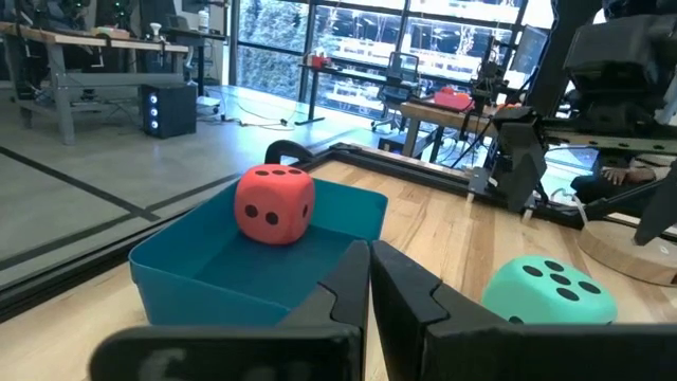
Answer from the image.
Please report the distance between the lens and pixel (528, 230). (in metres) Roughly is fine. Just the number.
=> 0.6
